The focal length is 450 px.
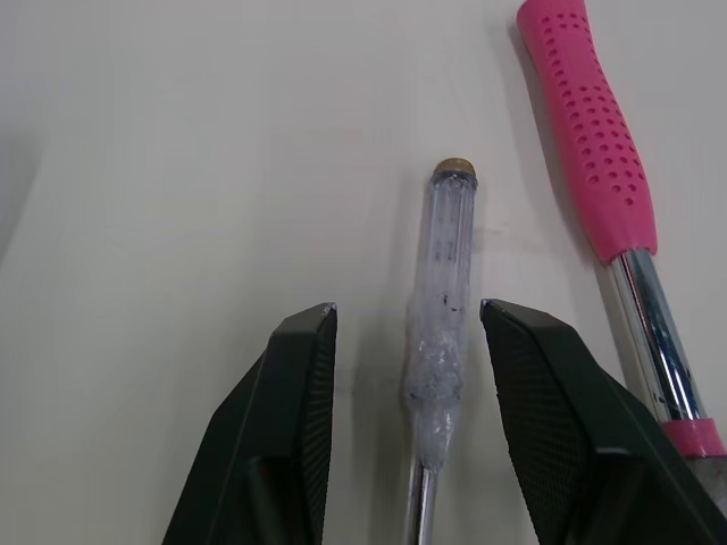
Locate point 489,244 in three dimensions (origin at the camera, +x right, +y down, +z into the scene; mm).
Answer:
(39, -9, 142)

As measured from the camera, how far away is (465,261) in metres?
0.123

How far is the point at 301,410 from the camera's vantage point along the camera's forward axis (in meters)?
0.063

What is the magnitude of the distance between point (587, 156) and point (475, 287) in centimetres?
5.6

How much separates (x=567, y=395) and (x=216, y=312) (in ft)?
0.328

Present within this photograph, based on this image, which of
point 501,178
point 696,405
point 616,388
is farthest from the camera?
point 501,178

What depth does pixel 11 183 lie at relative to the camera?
0.151 metres

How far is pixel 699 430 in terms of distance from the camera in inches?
3.93

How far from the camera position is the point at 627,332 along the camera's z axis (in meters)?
0.130

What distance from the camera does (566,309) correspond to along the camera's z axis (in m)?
0.133

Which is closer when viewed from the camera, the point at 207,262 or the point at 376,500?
the point at 376,500

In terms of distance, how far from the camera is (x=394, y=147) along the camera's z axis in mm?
159

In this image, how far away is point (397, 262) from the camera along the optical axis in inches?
5.45

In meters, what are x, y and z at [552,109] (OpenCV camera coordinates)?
(0.065, -0.057, 0.155)

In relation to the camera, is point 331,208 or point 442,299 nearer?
point 442,299

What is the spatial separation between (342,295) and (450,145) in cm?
6.9

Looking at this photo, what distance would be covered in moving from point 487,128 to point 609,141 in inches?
1.67

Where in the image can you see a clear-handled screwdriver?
(441, 328)
